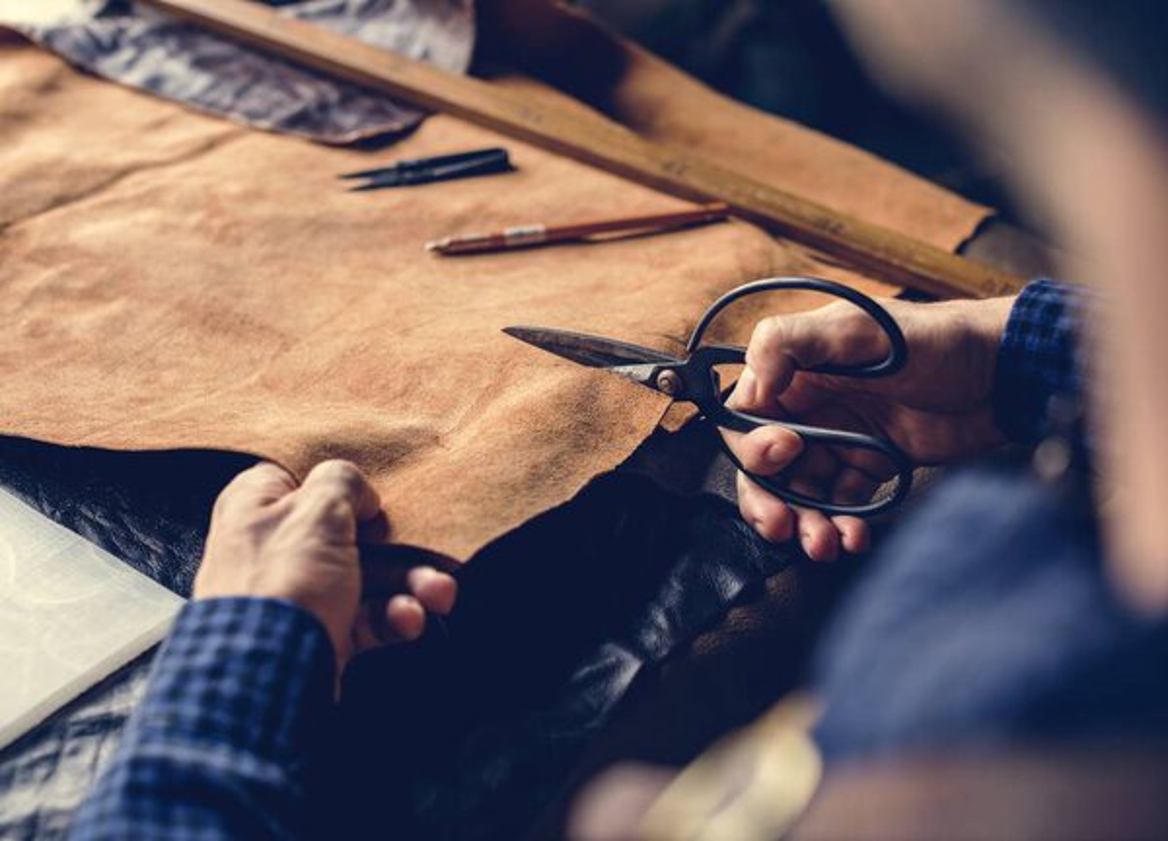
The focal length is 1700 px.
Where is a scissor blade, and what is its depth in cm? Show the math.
Position in the image: (588, 347)
Opposite edges: (503, 329), (674, 363)
Size in pixels = sqrt((674 - 503)^2 + (363 - 329)^2) = 174 px
Physical size ≈ 8.9 cm
Distance = focal length * physical size / size in pixels = 1700 * 8.9 / 174 = 87.0 cm
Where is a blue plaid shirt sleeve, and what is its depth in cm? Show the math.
Position in the image: (1038, 359)
Opposite edges: (1019, 442), (1059, 283)
Size in pixels = sqrt((1059 - 1019)^2 + (442 - 283)^2) = 164 px
Physical size ≈ 8.1 cm
Distance = focal length * physical size / size in pixels = 1700 * 8.1 / 164 = 84.0 cm
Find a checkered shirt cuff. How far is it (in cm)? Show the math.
Position in the image: (240, 678)
Opposite edges: (143, 701), (333, 662)
Size in pixels = sqrt((333 - 143)^2 + (701 - 662)^2) = 194 px
Physical size ≈ 8.1 cm
Distance = focal length * physical size / size in pixels = 1700 * 8.1 / 194 = 71.0 cm
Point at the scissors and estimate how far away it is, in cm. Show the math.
Position in the image: (707, 382)
Opposite edges: (509, 328), (906, 456)
Size in pixels = sqrt((906 - 509)^2 + (456 - 328)^2) = 417 px
Physical size ≈ 20.6 cm
Distance = focal length * physical size / size in pixels = 1700 * 20.6 / 417 = 84.0 cm
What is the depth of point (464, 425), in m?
0.852
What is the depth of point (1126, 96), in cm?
53.1
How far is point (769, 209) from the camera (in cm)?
102.6
